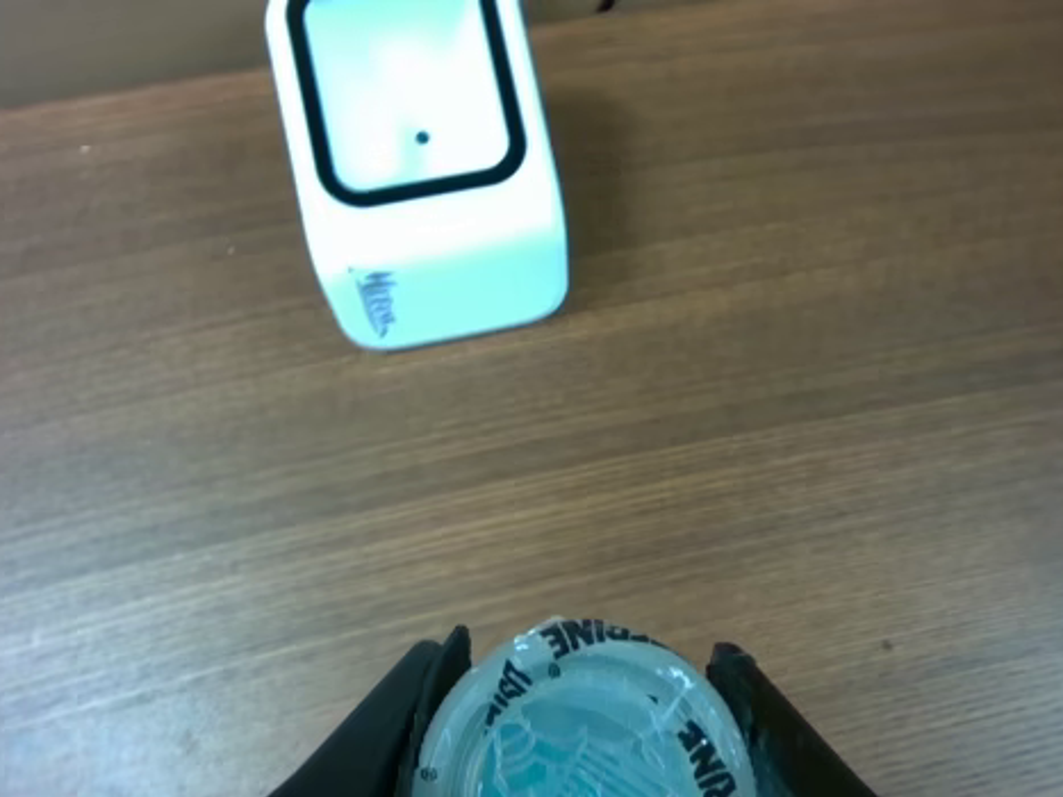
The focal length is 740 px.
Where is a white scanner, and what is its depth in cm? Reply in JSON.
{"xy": [401, 71], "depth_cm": 25.8}
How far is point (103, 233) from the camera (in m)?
0.325
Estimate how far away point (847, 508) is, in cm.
28.2
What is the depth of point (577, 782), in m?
0.076
